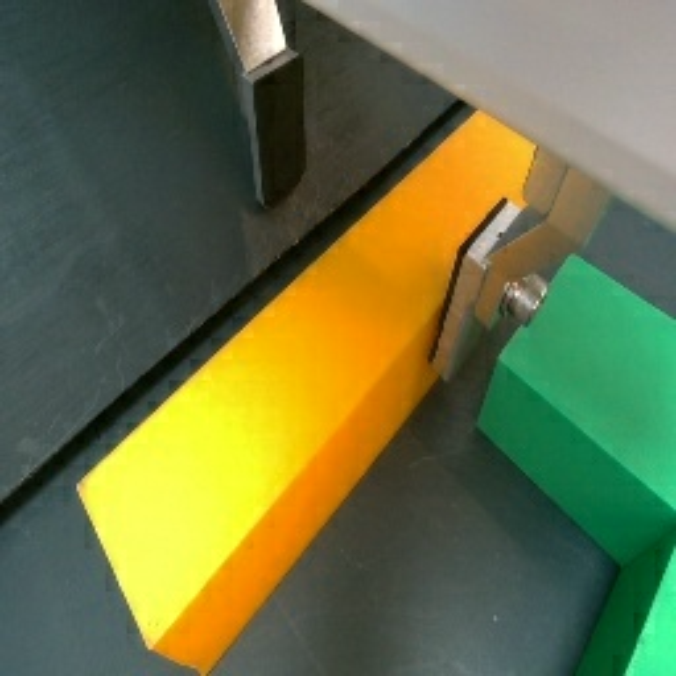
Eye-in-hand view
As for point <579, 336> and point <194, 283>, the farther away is point <194, 283>.
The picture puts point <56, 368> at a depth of 13.6 cm.
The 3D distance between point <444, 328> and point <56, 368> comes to 12.5 cm.
